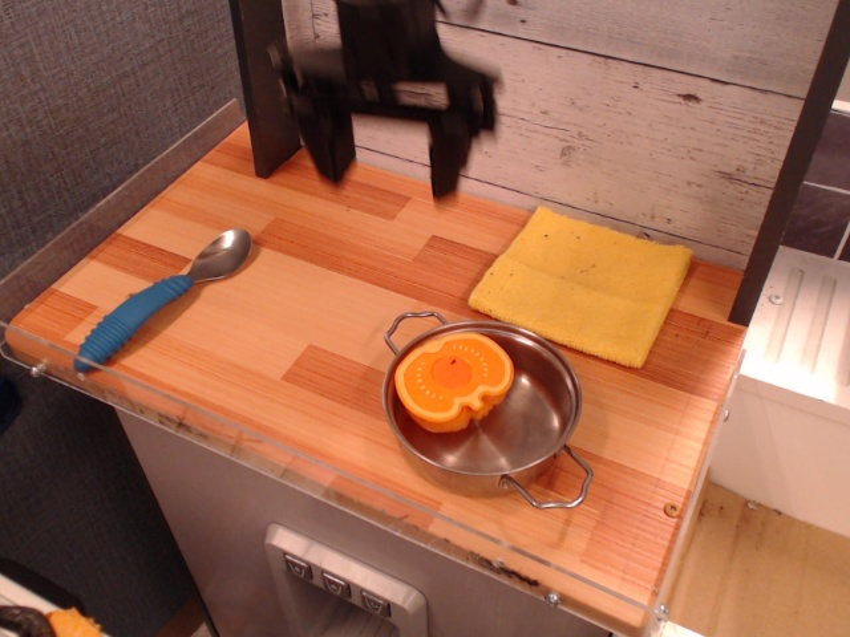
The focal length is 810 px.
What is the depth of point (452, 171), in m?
0.37
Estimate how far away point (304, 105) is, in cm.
36.2
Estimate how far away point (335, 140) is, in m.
0.38
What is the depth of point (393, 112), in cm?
36.2
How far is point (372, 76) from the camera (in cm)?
34.2
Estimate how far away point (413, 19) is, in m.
0.33
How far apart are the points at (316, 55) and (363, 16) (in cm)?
4.5
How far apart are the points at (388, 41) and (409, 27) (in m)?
0.01
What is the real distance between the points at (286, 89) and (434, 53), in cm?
7.2
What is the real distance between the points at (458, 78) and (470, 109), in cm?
1.7
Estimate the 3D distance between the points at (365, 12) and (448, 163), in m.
0.08
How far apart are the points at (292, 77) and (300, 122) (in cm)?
2.0
